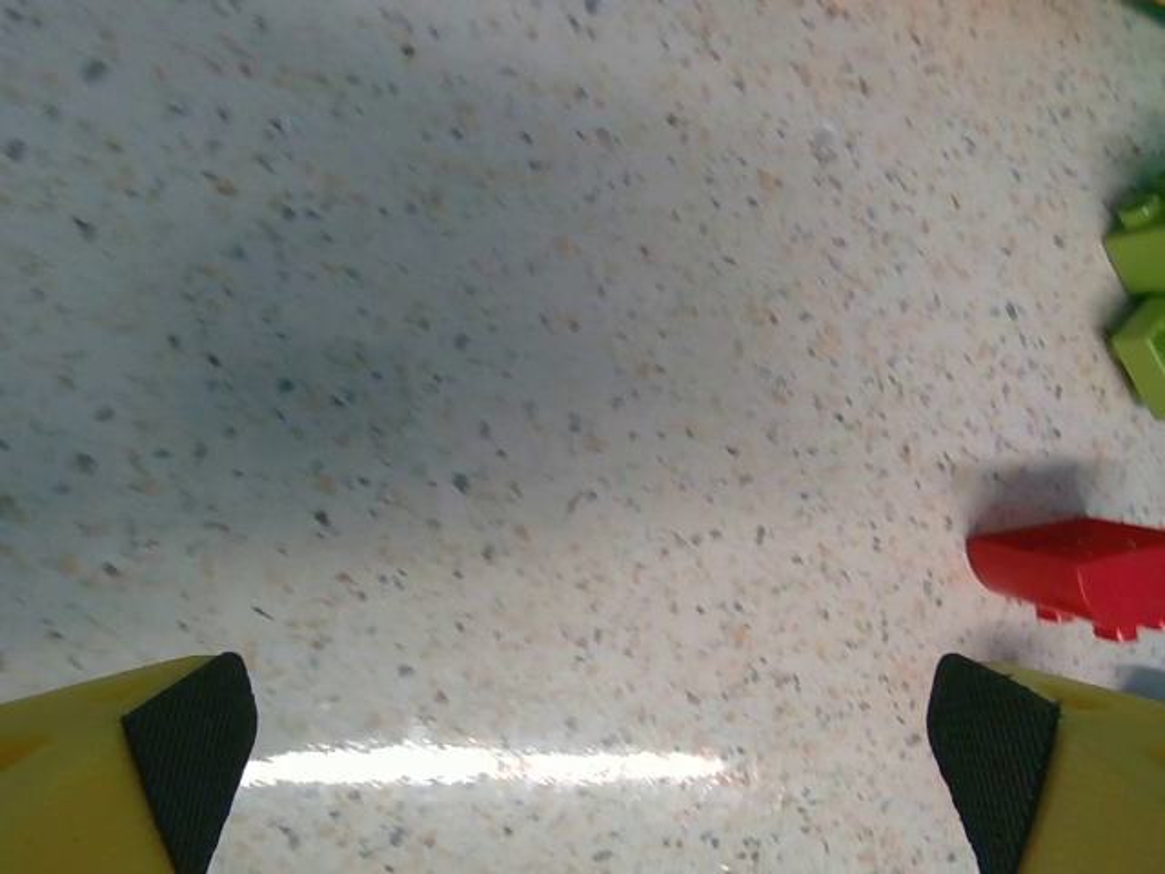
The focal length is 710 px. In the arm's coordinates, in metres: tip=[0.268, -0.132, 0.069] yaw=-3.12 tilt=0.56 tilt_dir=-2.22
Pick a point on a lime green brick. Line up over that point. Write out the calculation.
Lime green brick: pixel (1138, 341)
Spot straight below the gripper: (490, 587)
Error right in the picture ≈ 0.179 m
Error up in the picture ≈ 0.056 m
Picture right, in the arm's axes = (cos(yaw), sin(yaw)) = (cos(-3.12), sin(-3.12)) = (-1.000, -0.022)
Picture up, in the arm's axes = (-sin(yaw), cos(yaw)) = (0.022, -1.000)
Move = error right × picture right + error up × picture up = 0.179 × (-1.000, -0.022) + 0.056 × (0.022, -1.000) = (-0.178, -0.060) m
New position = tip + move = (0.268, -0.132) + (-0.178, -0.060) = (0.090, -0.192) m
Distance to move = √((-0.178)² + (-0.060)²) = 0.188 m
Lined up already (within 0.02 m)? 0.188 ≥ 0.02, so no
